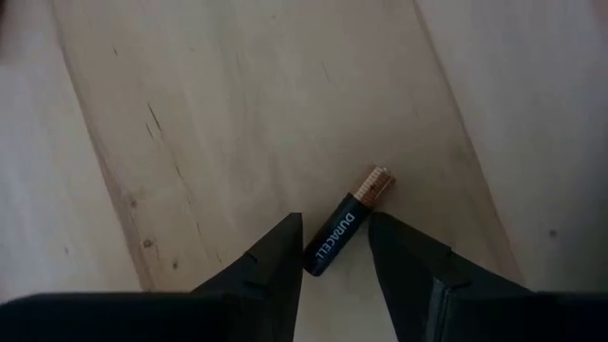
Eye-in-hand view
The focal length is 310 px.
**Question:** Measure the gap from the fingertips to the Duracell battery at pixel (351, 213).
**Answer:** 0.013m

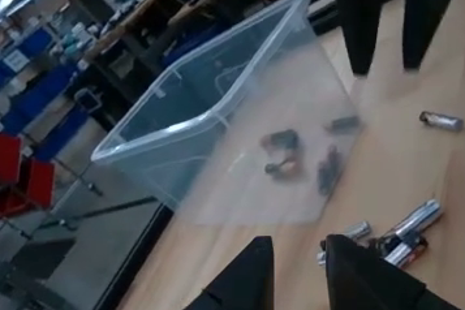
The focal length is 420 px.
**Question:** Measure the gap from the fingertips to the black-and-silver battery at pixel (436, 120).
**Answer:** 0.308m

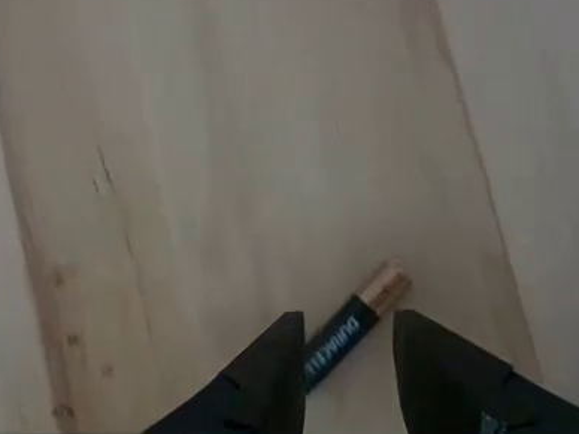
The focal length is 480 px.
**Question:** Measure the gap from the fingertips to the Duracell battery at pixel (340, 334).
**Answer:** 0.022m

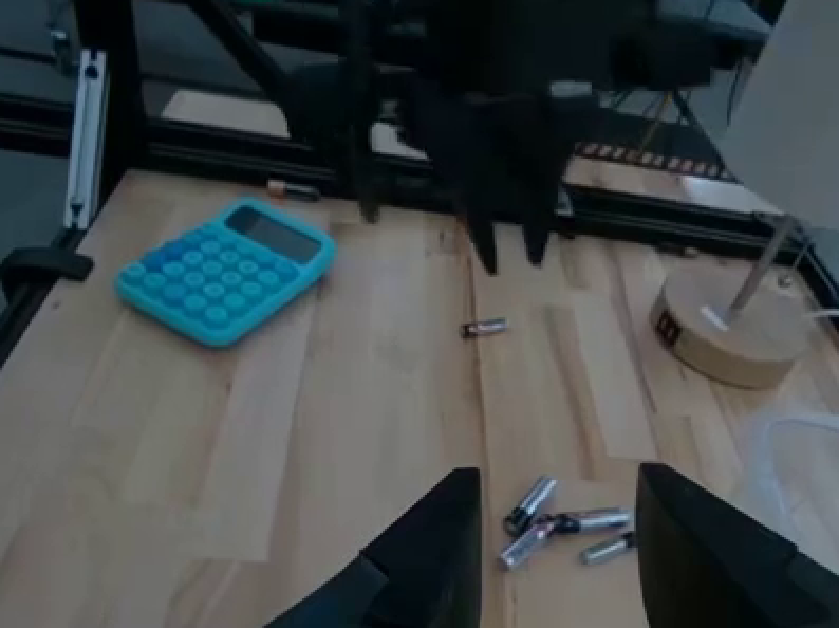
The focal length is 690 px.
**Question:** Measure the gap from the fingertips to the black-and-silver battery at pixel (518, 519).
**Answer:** 0.350m

